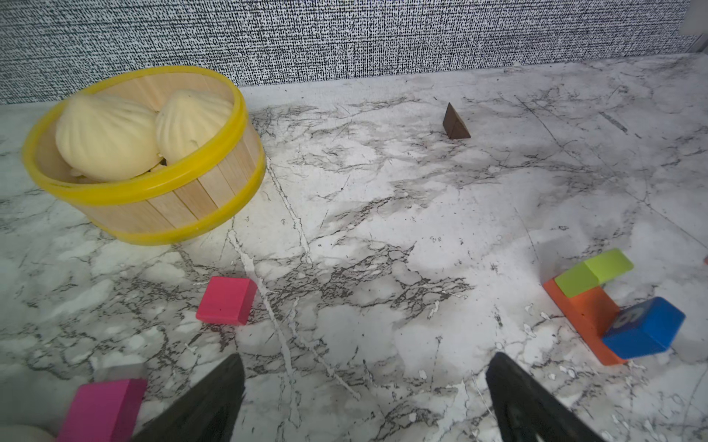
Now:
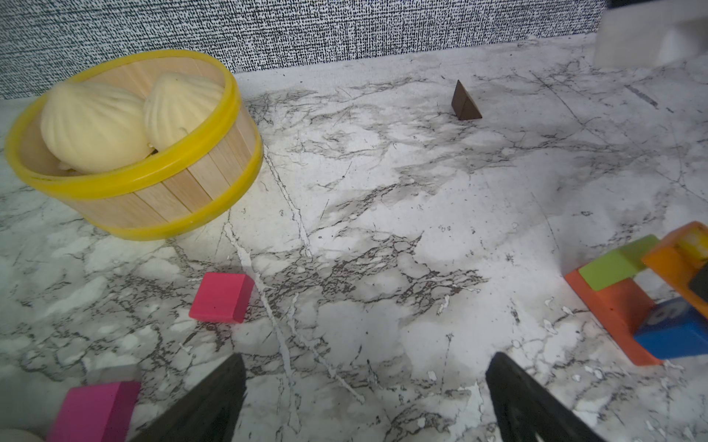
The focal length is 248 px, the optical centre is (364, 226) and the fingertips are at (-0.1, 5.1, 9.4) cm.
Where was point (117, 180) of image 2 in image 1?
[131, 188]
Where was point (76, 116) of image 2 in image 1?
[92, 127]
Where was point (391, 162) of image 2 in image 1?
[387, 177]
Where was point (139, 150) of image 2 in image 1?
[148, 159]
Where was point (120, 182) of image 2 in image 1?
[134, 191]
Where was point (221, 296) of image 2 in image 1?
[227, 299]
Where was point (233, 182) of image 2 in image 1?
[238, 191]
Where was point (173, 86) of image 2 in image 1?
[186, 101]
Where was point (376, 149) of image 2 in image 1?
[372, 163]
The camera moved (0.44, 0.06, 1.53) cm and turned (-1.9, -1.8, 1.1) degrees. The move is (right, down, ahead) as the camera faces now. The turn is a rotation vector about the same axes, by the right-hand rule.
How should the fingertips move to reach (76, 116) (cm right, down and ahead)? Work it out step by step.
Match in image 1: (92, 127)
Lens distortion: small
With the camera's turn undone = (92, 127) rotated by (1.9, 1.8, -1.1) degrees = (103, 126)
Shift in x = 103 − 76 = 27 px
Pixels from centre = 103 − 364 = -261 px
Depth = (focal length × move right − pixels from centre × move ahead) / shift = (248 × 0.44 − (-261) × 1.53) / 27 = (109.12 − (-399.33)) / 27 = 508.45 / 27 = 18.8 cm
Right of the camera ≈ -21.9 cm
Down from the camera ≈ -7.8 cm
From the fingertips = (right, down, depth) − fingertips = (-21.9, -7.8, 18.8) − (-0.1, 5.1, 9.4) = (-21.8, -12.9, 9.4) cm
Would closing now pinch that exact spot? no
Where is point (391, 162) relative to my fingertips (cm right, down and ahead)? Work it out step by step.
Match in image 1: (387, 177)
Lens distortion: small
With the camera's turn undone = (387, 177) rotated by (1.9, 1.8, -1.1) degrees = (394, 168)
Shift in y = 168 − 162 = 6 px, too small to triangulate
Depth by eye ≈ 24.6 cm
Right of the camera ≈ 2.7 cm
Down from the camera ≈ -5.9 cm
From the fingertips = (right, down, depth) − fingertips = (2.7, -5.9, 24.6) − (-0.1, 5.1, 9.4) = (2.8, -11.0, 15.2) cm
Would closing now pinch that exact spot? no
